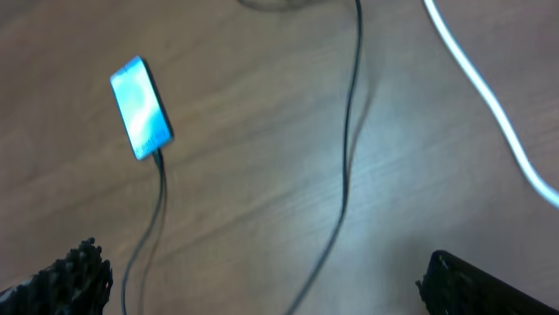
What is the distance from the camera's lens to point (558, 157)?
12.63 inches

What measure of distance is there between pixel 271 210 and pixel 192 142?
0.157 metres

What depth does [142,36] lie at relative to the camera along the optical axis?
530 millimetres

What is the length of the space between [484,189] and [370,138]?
0.420ft

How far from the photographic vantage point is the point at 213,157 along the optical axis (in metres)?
0.454

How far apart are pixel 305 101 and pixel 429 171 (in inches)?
6.66

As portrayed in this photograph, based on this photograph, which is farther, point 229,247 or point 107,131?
point 107,131

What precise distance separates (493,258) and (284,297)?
0.230 m

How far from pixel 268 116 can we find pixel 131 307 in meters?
0.345

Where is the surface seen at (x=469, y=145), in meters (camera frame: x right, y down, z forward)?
(0.204, -0.014, 0.348)

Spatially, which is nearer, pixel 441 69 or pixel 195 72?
pixel 441 69

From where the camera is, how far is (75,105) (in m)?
0.565

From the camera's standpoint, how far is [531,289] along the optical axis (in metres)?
0.316

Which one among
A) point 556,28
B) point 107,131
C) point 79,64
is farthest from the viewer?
point 79,64

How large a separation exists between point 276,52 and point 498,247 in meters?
0.345

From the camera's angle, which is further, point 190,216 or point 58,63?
point 58,63

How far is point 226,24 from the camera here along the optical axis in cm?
47.4

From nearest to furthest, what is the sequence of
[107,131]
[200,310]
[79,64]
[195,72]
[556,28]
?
[556,28] → [200,310] → [195,72] → [107,131] → [79,64]

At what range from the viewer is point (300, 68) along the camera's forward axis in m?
0.424

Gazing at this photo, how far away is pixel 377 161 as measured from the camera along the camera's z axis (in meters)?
0.378

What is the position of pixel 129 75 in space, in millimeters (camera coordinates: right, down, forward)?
(-247, -135, 517)

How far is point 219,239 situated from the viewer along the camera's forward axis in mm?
435

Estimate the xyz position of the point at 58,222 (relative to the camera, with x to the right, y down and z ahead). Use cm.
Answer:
(-38.0, 11.2, 54.3)
